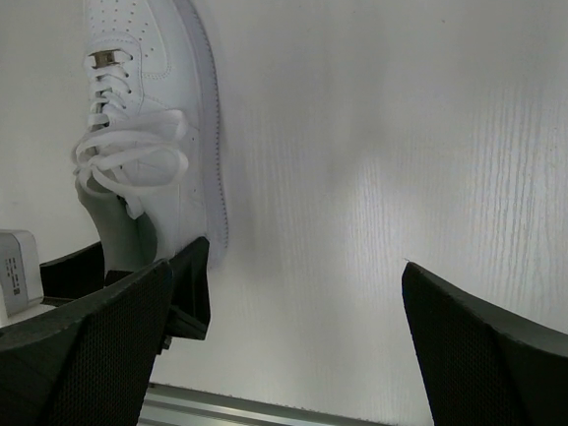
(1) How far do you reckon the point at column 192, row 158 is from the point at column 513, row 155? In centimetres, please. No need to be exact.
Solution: 25 centimetres.
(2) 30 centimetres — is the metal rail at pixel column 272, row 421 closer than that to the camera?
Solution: No.
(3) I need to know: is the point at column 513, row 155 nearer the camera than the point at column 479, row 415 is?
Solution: No.
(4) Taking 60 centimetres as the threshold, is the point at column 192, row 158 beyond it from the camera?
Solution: No.
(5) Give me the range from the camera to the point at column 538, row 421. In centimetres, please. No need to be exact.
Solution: 6 centimetres.
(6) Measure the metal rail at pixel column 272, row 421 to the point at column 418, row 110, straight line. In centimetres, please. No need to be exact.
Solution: 35 centimetres.
